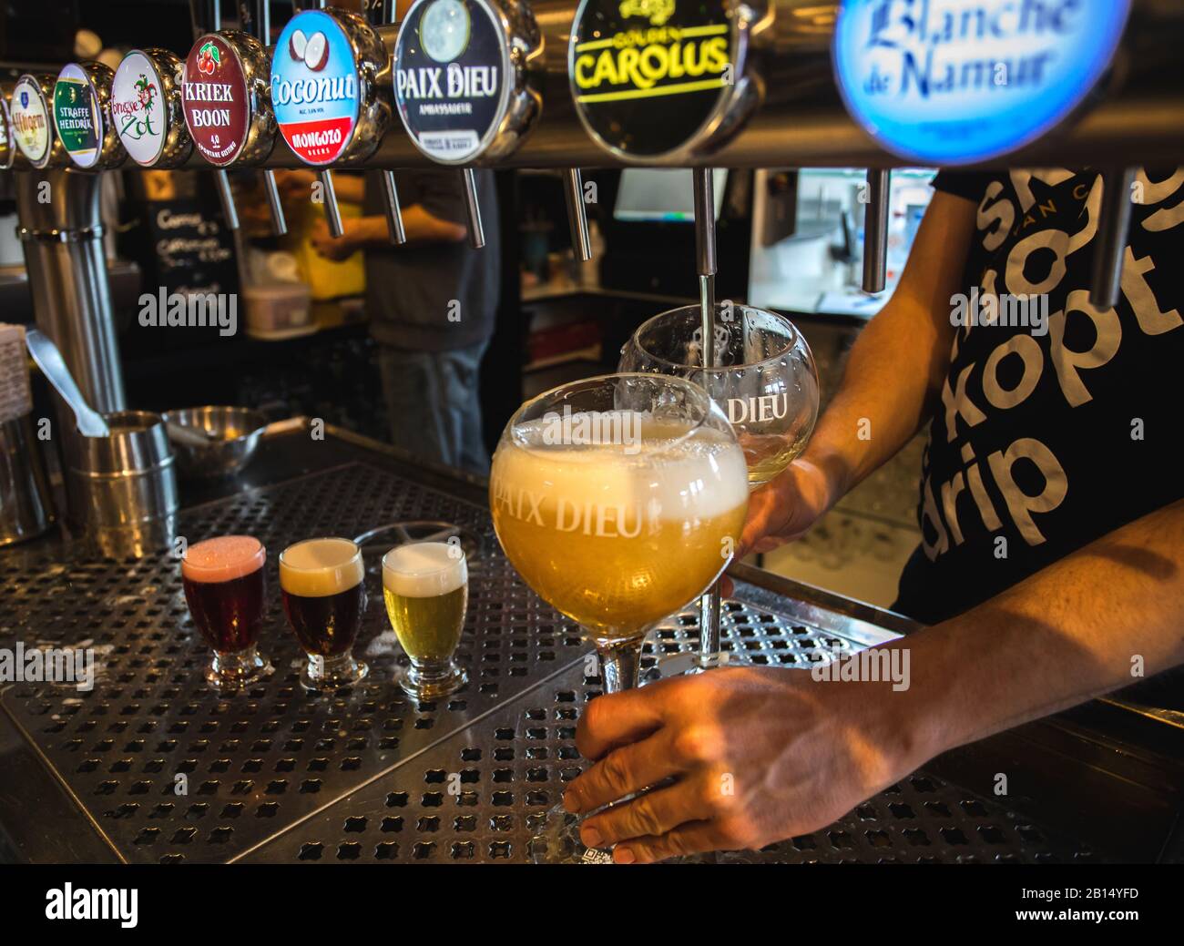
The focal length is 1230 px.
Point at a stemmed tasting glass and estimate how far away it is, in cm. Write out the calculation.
Position in the image: (617, 516)
Opposite edges: (564, 858), (638, 374)
Apparent span = √((638 - 564)² + (858 - 374)²) = 490 px
Actual span ≈ 18.0 cm
Depth = focal length × actual span / apparent span = 1230 × 18.0 / 490 = 45.2 cm
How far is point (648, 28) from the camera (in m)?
0.35
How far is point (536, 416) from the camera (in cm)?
48.0
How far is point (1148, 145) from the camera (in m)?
0.30
